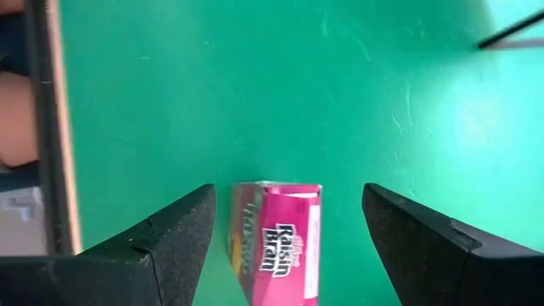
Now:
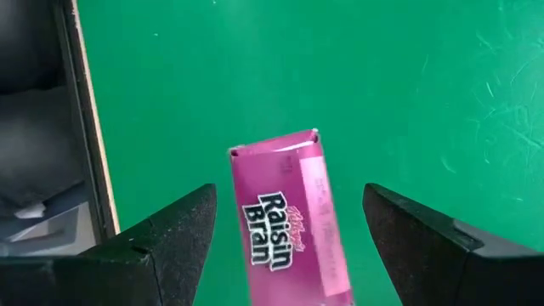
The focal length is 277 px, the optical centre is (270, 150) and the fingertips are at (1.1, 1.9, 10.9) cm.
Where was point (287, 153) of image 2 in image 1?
[303, 199]
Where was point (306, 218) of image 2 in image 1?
[304, 245]
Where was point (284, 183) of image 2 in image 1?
[296, 219]
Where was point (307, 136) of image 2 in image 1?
[314, 189]
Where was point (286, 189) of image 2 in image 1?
[297, 223]
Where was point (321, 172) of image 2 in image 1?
[318, 216]
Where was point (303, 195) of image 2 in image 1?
[306, 230]
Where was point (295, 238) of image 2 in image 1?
[294, 257]
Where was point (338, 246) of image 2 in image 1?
[317, 267]
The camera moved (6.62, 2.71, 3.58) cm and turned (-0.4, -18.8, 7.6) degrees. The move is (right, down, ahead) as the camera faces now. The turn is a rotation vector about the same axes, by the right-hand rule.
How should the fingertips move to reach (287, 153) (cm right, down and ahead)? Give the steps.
Same point in image 1: (303, 199)
Lens distortion: small
With the camera's turn undone = (303, 199) rotated by (0.4, 18.8, -7.6) degrees = (409, 190)
Parallax in x = 409 - 287 = 122 px
Pixels from centre = 409 - 270 = 139 px
Depth = (focal length × move right - pixels from centre × move ahead) / parallax = (277 × 6.62 - 139 × 3.58) / 122 = (1833.74 - 497.62) / 122 = 1336.12 / 122 = 11.0 cm
Right of the camera = (x - centre x) × depth / focal length = (287 - 270) × 11.0 / 277 = 0.7 cm
Down from the camera = (y - centre y) × depth / focal length = (153 - 150) × 11.0 / 277 = 0.1 cm
From the fingertips = (right, down, depth) - fingertips = (0.7, 0.1, 11.0) - (1.1, 1.9, 10.9) = (-0.4, -1.8, 0.1) cm
If I closed now, would that point be between the fingertips? maybe
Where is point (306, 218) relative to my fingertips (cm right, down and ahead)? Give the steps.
Same point in image 1: (304, 245)
Lens distortion: small
With the camera's turn undone = (304, 245) rotated by (0.4, 18.8, -7.6) degrees = (418, 241)
Parallax in x = 418 - 306 = 112 px
Pixels from centre = 418 - 270 = 148 px
Depth = (focal length × move right - pixels from centre × move ahead) / parallax = (277 × 6.62 - 148 × 3.58) / 112 = (1833.74 - 529.84) / 112 = 1303.9 / 112 = 11.6 cm
Right of the camera = (x - centre x) × depth / focal length = (306 - 270) × 11.6 / 277 = 1.5 cm
Down from the camera = (y - centre y) × depth / focal length = (218 - 150) × 11.6 / 277 = 2.8 cm
From the fingertips = (right, down, depth) - fingertips = (1.5, 2.8, 11.6) - (1.1, 1.9, 10.9) = (0.4, 0.9, 0.7) cm
If I closed now, would that point be between the fingertips? maybe
